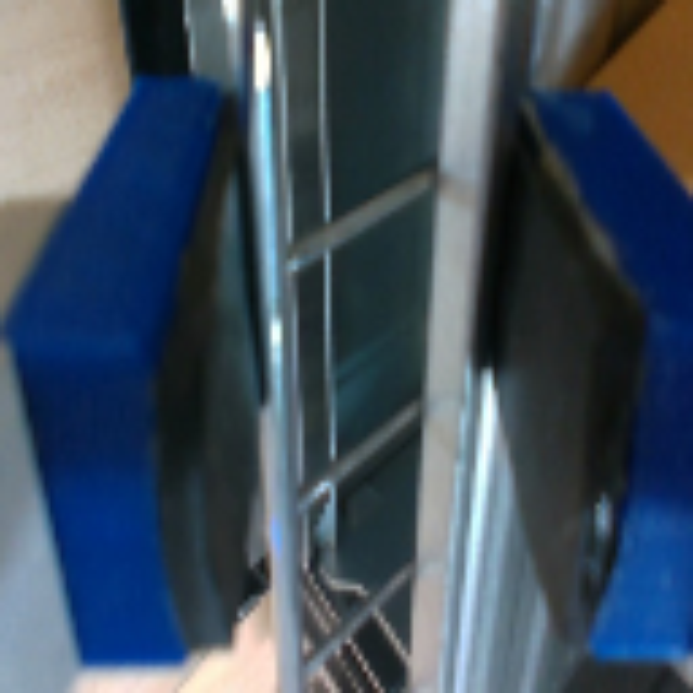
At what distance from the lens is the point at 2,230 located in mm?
158

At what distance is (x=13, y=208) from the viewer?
0.158 meters
